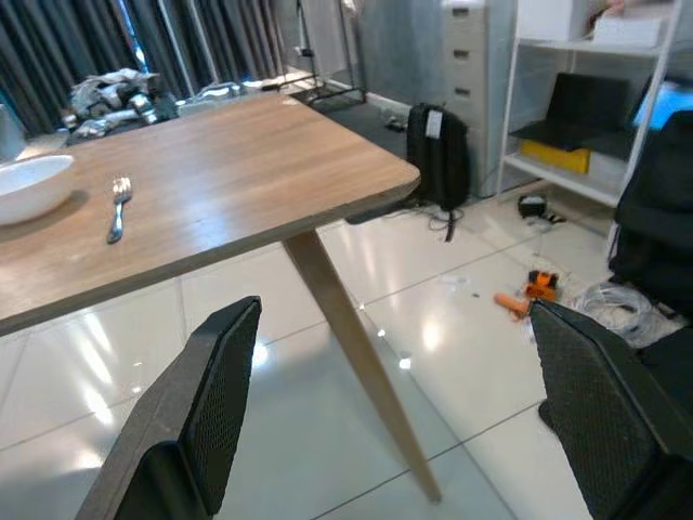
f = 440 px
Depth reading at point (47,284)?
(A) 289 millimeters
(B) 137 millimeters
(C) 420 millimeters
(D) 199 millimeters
C

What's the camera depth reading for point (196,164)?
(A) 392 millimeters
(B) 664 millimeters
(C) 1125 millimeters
B

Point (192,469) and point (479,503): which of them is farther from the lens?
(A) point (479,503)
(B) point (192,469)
A

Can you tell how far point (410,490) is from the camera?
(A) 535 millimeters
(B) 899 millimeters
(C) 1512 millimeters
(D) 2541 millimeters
B

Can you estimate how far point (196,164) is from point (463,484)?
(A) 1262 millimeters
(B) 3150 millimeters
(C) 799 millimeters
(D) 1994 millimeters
C

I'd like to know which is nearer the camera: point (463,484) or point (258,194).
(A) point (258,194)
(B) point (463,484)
A

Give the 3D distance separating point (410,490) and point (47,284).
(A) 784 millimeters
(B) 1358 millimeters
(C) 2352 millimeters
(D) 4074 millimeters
A

